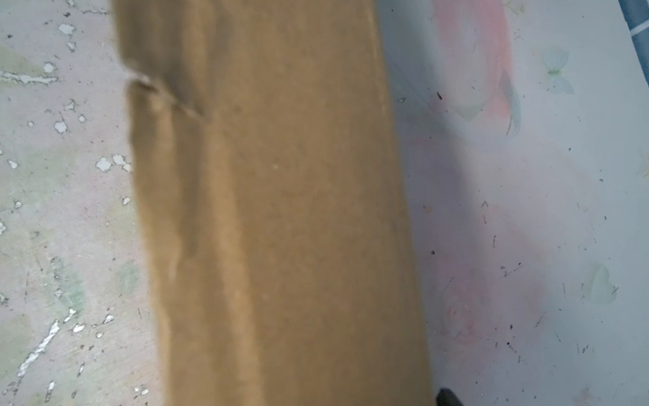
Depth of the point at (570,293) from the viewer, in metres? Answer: 0.280
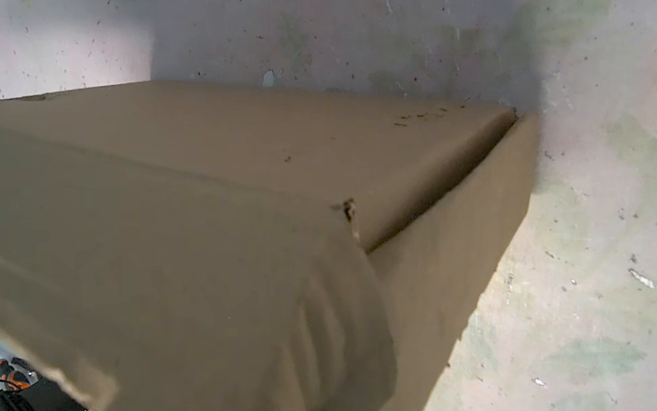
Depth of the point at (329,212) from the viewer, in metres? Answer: 0.091
